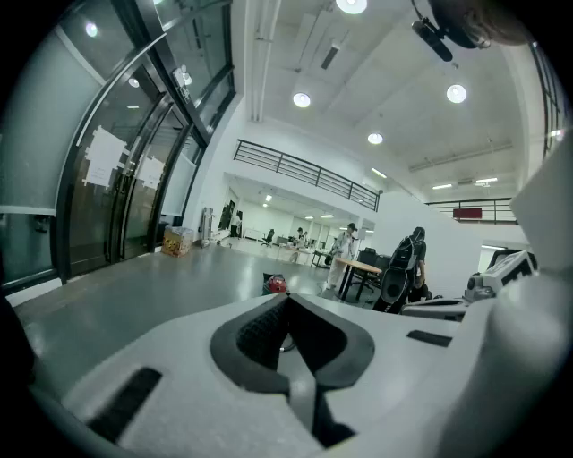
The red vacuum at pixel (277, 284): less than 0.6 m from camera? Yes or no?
No.
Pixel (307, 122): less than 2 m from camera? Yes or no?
No.
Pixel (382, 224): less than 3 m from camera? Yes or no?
No.
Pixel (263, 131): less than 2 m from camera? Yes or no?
No.
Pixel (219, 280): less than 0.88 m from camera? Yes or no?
No.
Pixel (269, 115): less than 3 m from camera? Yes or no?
No.
